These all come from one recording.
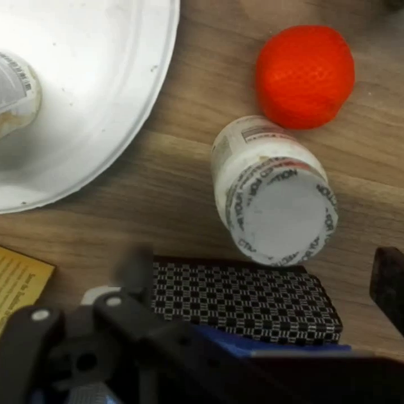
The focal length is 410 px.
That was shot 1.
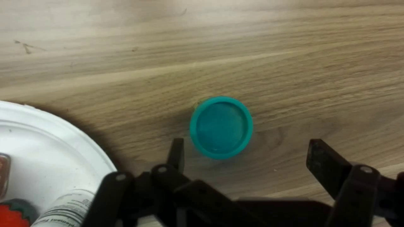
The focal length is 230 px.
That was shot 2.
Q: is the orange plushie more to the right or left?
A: Left
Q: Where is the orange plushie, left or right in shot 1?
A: Right
